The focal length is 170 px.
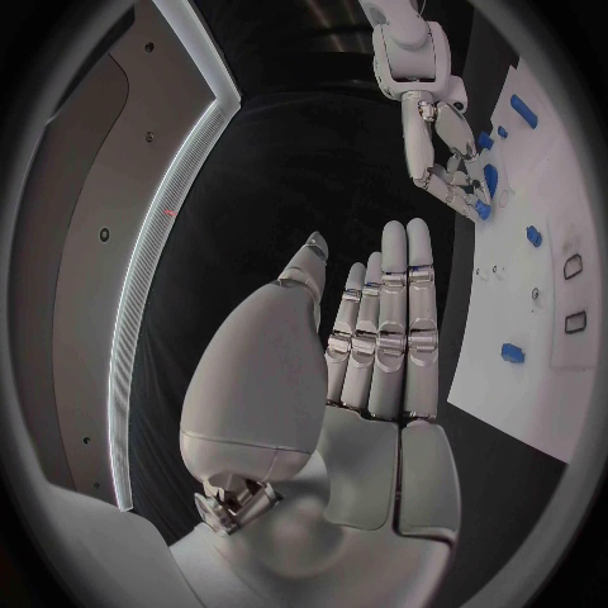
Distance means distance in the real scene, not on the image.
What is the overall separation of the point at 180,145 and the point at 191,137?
0.351 ft

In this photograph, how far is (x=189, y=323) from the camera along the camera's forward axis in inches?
29.42

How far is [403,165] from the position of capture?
600mm

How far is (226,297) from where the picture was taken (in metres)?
0.71

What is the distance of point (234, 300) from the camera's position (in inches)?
27.43

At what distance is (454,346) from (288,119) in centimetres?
126.0

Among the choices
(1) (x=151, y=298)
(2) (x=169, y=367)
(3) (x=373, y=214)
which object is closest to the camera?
(3) (x=373, y=214)

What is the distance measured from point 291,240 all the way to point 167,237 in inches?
39.45

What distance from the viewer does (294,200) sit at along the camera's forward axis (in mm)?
712

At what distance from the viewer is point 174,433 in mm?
662

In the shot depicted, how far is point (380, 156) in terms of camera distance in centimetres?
63.8

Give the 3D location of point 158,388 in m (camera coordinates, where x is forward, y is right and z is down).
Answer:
(0.738, -0.860, 0.388)

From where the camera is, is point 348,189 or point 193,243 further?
point 193,243

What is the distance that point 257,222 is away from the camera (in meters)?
0.74

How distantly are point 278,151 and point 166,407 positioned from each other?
130.6cm

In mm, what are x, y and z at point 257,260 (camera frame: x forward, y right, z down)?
(701, -205, -153)

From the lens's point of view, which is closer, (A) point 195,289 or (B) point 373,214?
(B) point 373,214

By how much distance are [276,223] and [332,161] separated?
0.36m

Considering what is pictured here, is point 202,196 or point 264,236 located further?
point 202,196

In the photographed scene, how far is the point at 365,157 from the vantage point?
65.9 centimetres

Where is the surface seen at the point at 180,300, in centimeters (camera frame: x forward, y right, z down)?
(79.4, -68.9, -2.0)

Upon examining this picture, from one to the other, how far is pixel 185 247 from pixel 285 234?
0.67 metres

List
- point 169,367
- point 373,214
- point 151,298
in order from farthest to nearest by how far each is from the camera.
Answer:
point 151,298
point 169,367
point 373,214
